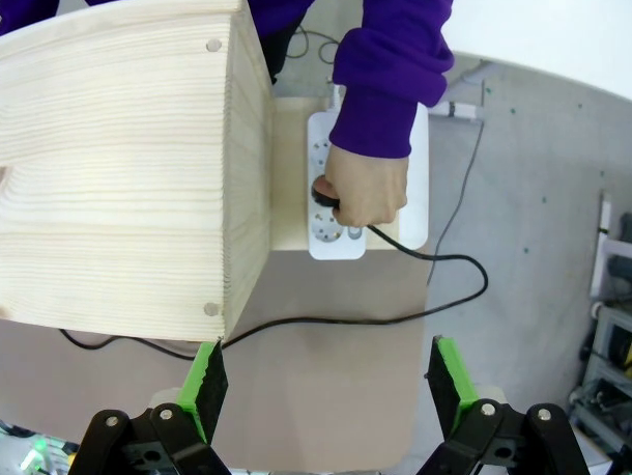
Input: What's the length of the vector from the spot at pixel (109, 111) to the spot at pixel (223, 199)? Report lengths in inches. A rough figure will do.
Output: They're about 3 inches apart.
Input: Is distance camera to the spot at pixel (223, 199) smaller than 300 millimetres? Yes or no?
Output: Yes.
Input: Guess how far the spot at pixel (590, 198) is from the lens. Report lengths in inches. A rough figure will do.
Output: 58 inches.
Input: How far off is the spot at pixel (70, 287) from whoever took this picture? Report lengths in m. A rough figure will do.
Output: 0.19 metres.
